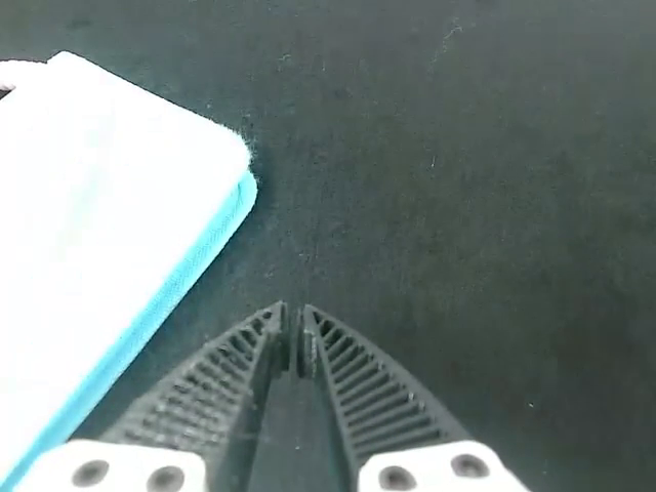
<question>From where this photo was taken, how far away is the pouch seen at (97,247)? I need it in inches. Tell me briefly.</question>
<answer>The pouch seen at (97,247) sits about 7.8 in away.</answer>
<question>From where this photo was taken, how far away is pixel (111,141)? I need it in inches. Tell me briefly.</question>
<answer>Pixel (111,141) sits about 8.7 in away.</answer>
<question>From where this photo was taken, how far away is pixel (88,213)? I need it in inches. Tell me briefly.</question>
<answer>Pixel (88,213) sits about 8.1 in away.</answer>
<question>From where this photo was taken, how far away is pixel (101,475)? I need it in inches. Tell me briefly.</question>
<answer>Pixel (101,475) sits about 3.0 in away.</answer>
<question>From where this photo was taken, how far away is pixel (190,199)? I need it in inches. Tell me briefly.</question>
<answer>Pixel (190,199) sits about 8.1 in away.</answer>
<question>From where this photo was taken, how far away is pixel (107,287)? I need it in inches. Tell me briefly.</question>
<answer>Pixel (107,287) sits about 7.4 in away.</answer>
